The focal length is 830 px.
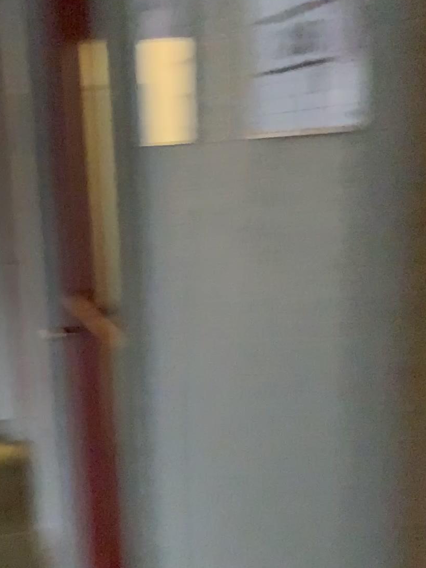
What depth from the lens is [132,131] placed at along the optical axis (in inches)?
43.0

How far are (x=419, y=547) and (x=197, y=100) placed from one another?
49 cm

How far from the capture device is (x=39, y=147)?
6.57 feet

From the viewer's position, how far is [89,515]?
153 centimetres

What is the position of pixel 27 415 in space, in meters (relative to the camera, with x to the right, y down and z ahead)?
(-0.60, 0.43, 2.66)

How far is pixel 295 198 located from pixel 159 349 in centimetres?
40

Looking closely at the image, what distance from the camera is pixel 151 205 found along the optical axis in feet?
3.45

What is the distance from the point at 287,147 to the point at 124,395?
63 centimetres

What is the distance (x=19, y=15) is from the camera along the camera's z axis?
2213 mm

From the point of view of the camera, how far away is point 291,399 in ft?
2.47

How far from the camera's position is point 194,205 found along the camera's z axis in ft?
3.01

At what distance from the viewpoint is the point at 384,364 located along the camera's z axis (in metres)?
0.68

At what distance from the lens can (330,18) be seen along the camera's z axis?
2.16ft

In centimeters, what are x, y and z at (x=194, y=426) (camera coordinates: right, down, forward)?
(-2, 17, 97)

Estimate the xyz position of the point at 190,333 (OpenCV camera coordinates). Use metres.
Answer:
(-0.03, 0.06, 0.96)

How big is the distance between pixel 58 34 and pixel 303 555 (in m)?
1.22
